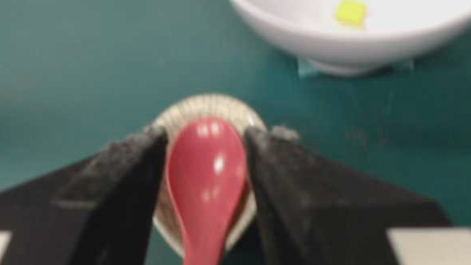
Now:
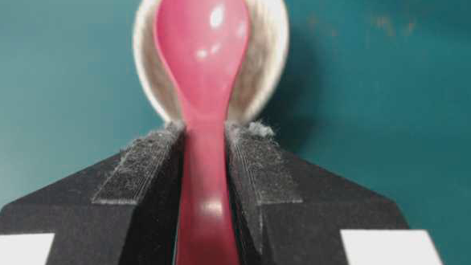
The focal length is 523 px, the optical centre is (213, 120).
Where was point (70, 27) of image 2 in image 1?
[89, 151]
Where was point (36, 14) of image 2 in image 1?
[60, 139]
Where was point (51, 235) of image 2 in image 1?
on the gripper
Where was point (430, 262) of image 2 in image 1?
on the gripper
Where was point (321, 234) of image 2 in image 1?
on the gripper
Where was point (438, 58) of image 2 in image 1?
[407, 169]
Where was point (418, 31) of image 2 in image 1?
[389, 145]
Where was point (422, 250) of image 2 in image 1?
on the gripper
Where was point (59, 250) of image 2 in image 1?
on the gripper
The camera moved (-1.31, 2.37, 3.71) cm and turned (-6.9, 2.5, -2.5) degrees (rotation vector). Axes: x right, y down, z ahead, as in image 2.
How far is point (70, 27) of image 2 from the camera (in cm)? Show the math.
Match in image 1: (89, 151)
Lens distortion: small
With the camera's turn undone = (89, 151) rotated by (6.9, -2.5, 2.5) degrees = (65, 82)
Parallax in y = 82 - 27 = 55 px
Pixels from centre = 82 - 120 = -38 px
Depth = (focal length × move down - pixels from centre × move ahead) / parallax = (523 × 2.37 - (-38) × 3.71) / 55 = (1239.51 - (-140.98)) / 55 = 1380.49 / 55 = 25.1 cm
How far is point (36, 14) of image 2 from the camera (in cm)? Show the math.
Match in image 1: (60, 139)
Lens distortion: small
With the camera's turn undone = (60, 139) rotated by (6.9, -2.5, 2.5) degrees = (35, 68)
Parallax in y = 68 - 14 = 54 px
Pixels from centre = 68 - 120 = -52 px
Depth = (focal length × move down - pixels from centre × move ahead) / parallax = (523 × 2.37 - (-52) × 3.71) / 54 = (1239.51 - (-192.92)) / 54 = 1432.43 / 54 = 26.5 cm
